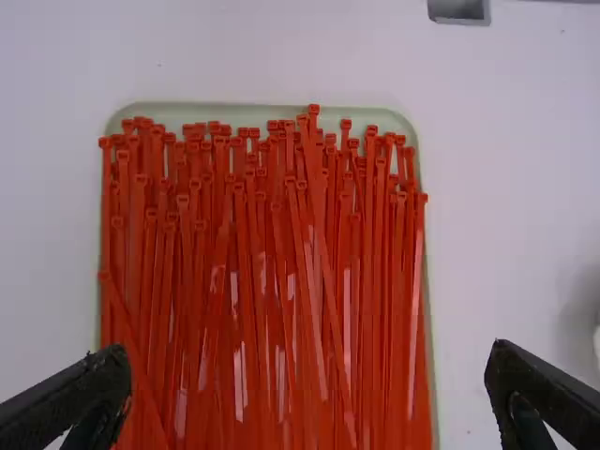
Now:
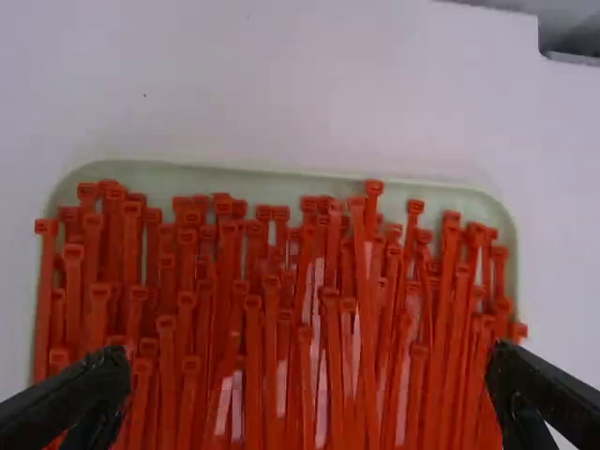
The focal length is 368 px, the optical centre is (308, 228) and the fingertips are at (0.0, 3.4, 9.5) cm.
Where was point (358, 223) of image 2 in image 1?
[304, 133]
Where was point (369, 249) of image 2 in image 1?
[313, 150]
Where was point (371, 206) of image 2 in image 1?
[313, 121]
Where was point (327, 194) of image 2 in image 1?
[284, 119]
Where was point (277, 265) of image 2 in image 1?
[253, 163]
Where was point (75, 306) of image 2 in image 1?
[125, 191]
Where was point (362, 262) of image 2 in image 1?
[309, 158]
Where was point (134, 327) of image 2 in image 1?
[163, 203]
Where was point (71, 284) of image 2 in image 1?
[122, 177]
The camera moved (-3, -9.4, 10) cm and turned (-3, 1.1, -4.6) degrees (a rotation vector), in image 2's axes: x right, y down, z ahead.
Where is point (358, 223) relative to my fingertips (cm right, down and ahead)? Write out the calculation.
Match in image 1: (304, 133)
Lens distortion: small
Corrected for the turn = (304, 133) rotated by (3, -1.1, 4.6) degrees = (305, 112)
Disparity in y = 112 - 223 = -111 px
Pixels from centre = 112 - 228 = -116 px
Depth = (focal length · move down - pixels from centre · move ahead) / disparity = (368 · (-9.4) - (-116) · 10) / (-111) = (-3459.2 - (-1160)) / (-111) = -2299.2 / (-111) = 20.7 cm
Right of the camera = (x - centre x) · depth / focal length = (358 - 308) · 20.7 / 368 = 2.8 cm
Down from the camera = (y - centre y) · depth / focal length = (223 - 228) · 20.7 / 368 = -0.3 cm
From the fingertips = (right, down, depth) - fingertips = (2.8, -0.3, 20.7) - (0.0, 3.4, 9.5) = (2.8, -3.7, 11.2) cm
Would closing now pinch that exact spot? no
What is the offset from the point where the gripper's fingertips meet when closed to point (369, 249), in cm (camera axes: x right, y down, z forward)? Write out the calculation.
Match in image 1: (313, 150)
Lens distortion: small
Corrected for the turn = (313, 150) rotated by (3, -1.1, 4.6) degrees = (313, 130)
Disparity in y = 130 - 249 = -119 px
Pixels from centre = 130 - 228 = -98 px
Depth = (focal length · move down - pixels from centre · move ahead) / disparity = (368 · (-9.4) - (-98) · 10) / (-119) = (-3459.2 - (-980)) / (-119) = -2479.2 / (-119) = 20.8 cm
Right of the camera = (x - centre x) · depth / focal length = (369 - 308) · 20.8 / 368 = 3.4 cm
Down from the camera = (y - centre y) · depth / focal length = (249 - 228) · 20.8 / 368 = 1.2 cm
From the fingertips = (right, down, depth) - fingertips = (3.4, 1.2, 20.8) - (0.0, 3.4, 9.5) = (3.4, -2.2, 11.3) cm
Would closing now pinch that exact spot? no
